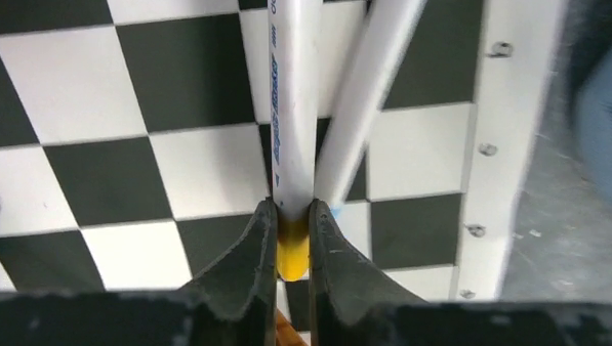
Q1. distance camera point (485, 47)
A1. Depth: 13.8 cm.

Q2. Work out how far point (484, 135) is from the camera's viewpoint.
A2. 15.6 cm.

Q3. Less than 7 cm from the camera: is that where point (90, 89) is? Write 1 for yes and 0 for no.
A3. 0

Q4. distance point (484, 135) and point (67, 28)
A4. 13.9 cm or so.

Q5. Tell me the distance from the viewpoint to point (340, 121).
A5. Point (340, 121) sits about 14.4 cm away.

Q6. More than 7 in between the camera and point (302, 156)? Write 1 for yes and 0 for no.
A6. 0

